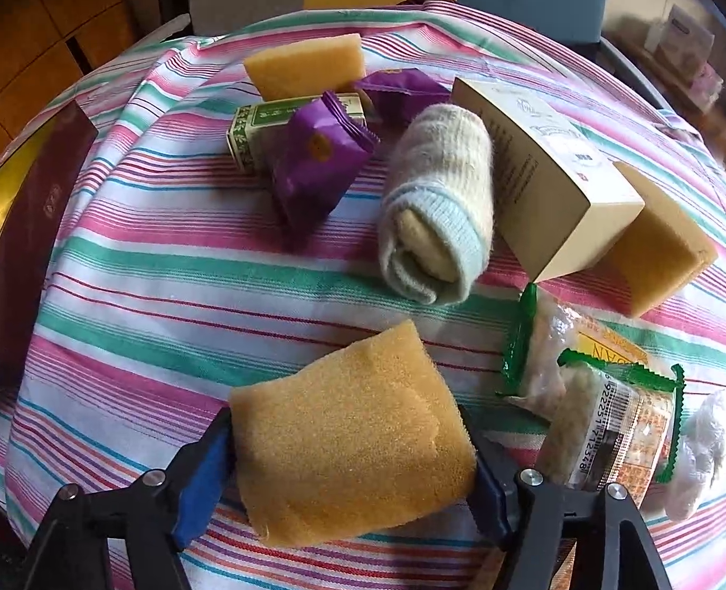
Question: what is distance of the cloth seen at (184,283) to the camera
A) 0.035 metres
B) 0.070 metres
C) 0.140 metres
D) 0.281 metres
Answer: C

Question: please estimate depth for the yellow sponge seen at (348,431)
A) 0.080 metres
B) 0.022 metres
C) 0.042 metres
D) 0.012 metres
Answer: A

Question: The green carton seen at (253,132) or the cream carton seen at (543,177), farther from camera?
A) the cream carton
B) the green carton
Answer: B

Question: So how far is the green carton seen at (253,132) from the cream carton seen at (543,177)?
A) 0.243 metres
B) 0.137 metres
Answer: B

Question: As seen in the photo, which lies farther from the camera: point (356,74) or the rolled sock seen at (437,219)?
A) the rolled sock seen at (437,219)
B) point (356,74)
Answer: B

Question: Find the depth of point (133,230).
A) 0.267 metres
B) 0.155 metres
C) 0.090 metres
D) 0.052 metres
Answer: B

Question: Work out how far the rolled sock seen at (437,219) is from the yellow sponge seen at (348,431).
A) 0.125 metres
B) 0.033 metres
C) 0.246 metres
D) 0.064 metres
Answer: D

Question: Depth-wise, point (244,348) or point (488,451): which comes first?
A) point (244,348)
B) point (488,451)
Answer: B

